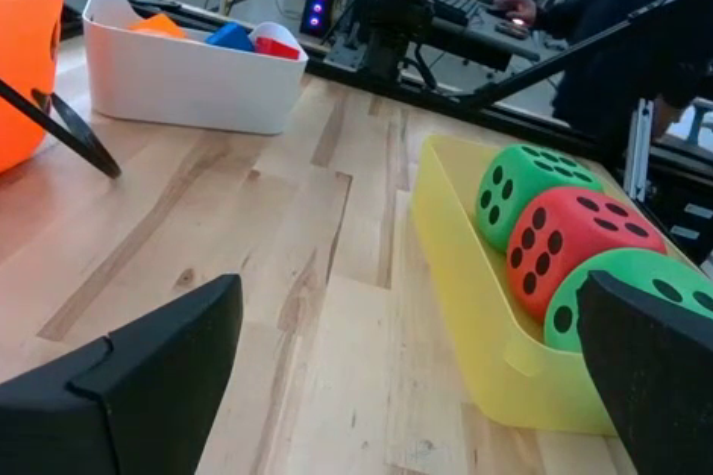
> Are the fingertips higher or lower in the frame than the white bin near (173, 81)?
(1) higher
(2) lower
2
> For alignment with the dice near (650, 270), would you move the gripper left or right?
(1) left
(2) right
2
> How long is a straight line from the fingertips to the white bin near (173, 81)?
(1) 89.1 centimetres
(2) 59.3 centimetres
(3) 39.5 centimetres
3
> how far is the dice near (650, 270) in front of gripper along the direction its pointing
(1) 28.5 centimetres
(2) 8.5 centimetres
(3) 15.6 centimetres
3
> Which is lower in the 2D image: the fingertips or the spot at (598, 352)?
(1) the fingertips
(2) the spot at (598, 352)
2
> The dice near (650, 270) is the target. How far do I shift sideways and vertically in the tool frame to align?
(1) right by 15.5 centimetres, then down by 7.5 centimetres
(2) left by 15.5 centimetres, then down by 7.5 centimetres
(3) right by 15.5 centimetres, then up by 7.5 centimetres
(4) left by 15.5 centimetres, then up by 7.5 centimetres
1
